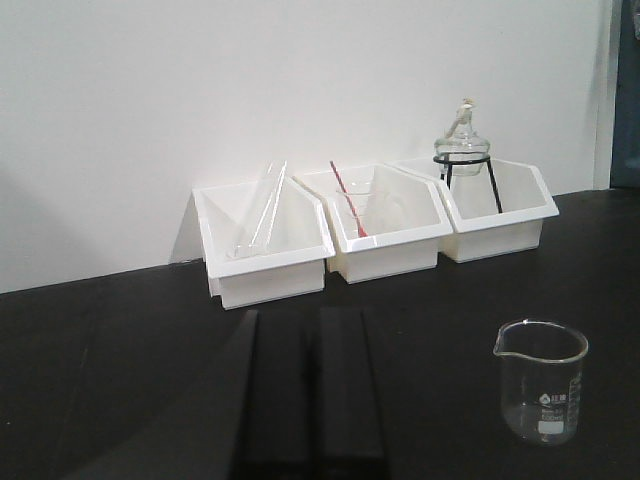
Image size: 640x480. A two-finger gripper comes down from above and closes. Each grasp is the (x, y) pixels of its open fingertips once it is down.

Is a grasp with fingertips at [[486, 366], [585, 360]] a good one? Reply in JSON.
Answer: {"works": true}

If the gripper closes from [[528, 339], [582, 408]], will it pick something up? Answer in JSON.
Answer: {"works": true}

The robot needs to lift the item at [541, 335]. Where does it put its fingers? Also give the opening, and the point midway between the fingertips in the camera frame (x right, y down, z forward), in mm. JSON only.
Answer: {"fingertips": [[488, 351], [604, 390]], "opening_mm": 82, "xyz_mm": [171, 111, 364]}

